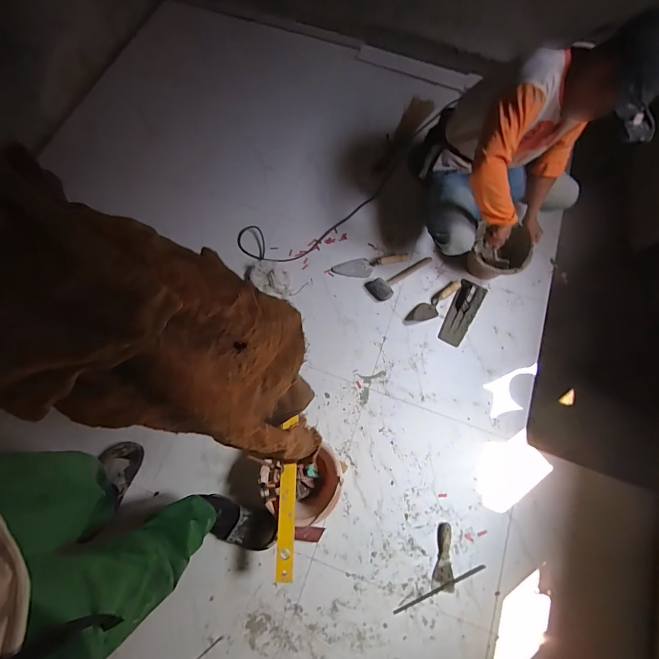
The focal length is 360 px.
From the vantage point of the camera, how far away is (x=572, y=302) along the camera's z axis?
2.073 metres

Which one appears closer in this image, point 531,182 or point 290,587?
point 290,587

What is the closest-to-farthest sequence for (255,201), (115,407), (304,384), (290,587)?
(115,407), (304,384), (290,587), (255,201)

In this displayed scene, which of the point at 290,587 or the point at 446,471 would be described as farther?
the point at 446,471

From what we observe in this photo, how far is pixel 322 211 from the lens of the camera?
6.239 feet

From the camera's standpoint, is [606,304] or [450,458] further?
[606,304]

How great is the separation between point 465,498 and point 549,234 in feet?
4.016

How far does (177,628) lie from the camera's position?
1.136 meters

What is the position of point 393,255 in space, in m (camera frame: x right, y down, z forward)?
(0.278, -0.322, 1.573)

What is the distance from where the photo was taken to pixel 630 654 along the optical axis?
1190 millimetres

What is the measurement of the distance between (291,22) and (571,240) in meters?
2.053

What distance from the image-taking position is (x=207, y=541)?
4.021 feet

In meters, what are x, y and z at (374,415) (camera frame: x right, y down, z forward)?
(0.170, 0.323, 1.374)

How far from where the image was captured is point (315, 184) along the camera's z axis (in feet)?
6.518

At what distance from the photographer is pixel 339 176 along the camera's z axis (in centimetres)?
195.0

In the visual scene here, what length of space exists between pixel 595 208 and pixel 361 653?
229.1 centimetres

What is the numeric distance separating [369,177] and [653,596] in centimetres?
202.4

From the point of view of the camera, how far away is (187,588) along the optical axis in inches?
46.53

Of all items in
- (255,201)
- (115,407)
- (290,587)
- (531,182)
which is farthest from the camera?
(255,201)

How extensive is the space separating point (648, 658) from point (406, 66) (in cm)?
283.5

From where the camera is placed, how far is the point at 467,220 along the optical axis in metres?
1.344

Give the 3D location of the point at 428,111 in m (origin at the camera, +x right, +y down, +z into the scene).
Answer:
(0.567, -1.252, 2.081)

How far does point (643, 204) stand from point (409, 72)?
1.449 meters
